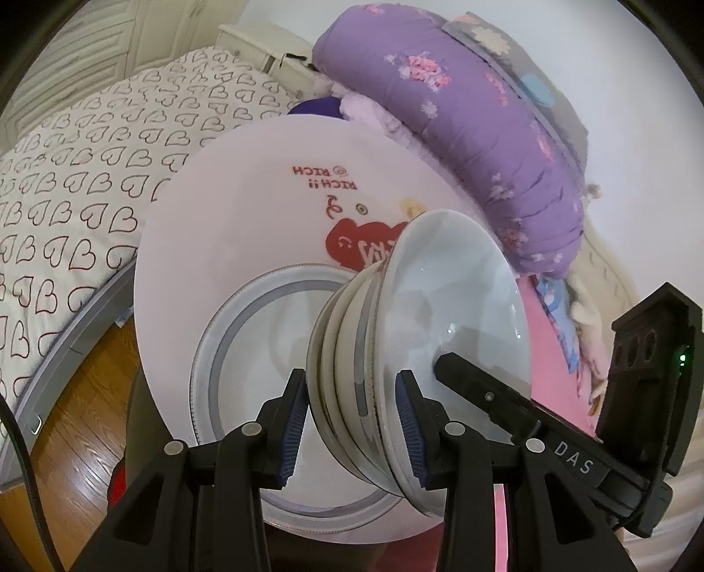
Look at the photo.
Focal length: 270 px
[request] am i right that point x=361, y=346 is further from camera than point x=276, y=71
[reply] No.
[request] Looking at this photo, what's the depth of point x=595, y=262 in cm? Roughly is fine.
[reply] 123 cm.
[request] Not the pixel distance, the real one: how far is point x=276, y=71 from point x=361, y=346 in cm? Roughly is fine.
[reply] 156 cm.
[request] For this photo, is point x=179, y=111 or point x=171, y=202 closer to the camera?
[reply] Point x=171, y=202.
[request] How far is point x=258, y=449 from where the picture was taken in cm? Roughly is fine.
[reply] 7 cm.
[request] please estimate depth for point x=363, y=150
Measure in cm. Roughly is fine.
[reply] 46 cm.
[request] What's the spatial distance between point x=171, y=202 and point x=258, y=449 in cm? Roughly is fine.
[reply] 26 cm.
